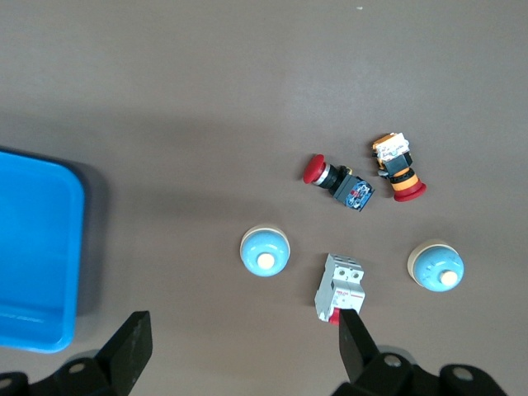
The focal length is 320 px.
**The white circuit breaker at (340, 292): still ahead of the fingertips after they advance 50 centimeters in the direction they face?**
No

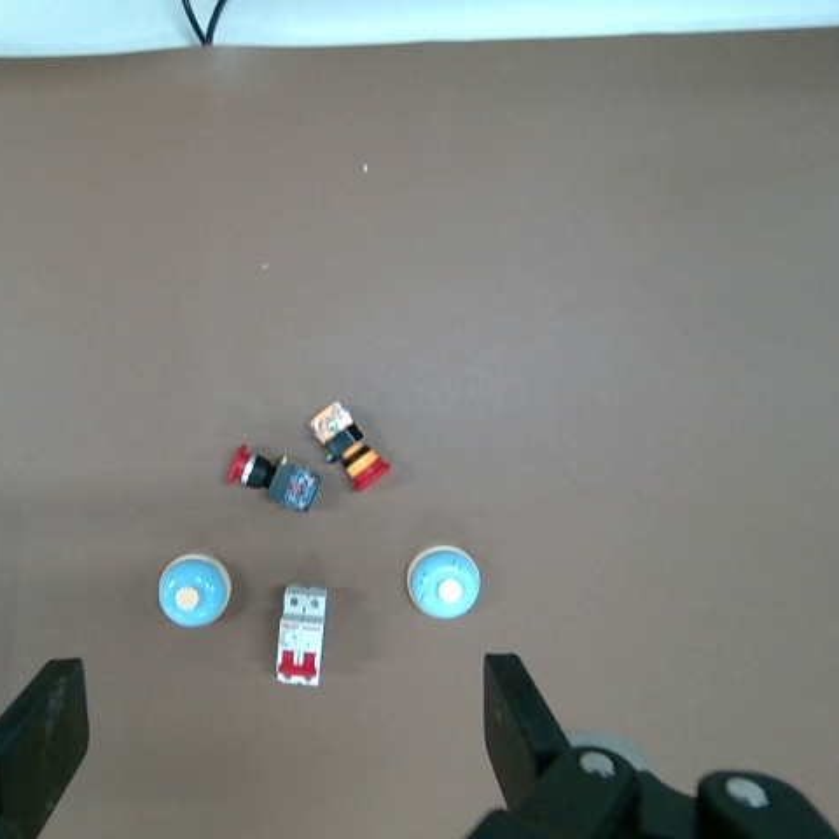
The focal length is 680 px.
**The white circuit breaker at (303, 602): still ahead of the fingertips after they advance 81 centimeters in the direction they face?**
No

